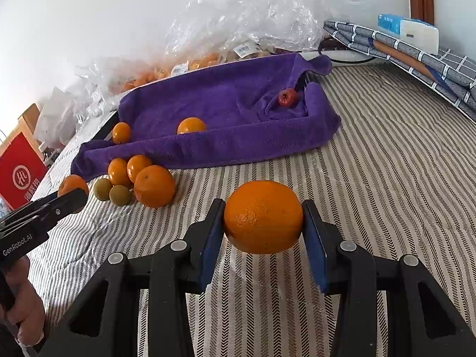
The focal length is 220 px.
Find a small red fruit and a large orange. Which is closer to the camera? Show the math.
Small red fruit: at (287, 96), depth ~ 24.6 cm
Large orange: at (263, 215), depth ~ 9.7 cm
Comparison: 9.7 < 24.6
Closer to the camera: large orange
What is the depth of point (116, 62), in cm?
40.3
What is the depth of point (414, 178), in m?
0.155
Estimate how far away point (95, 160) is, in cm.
23.3
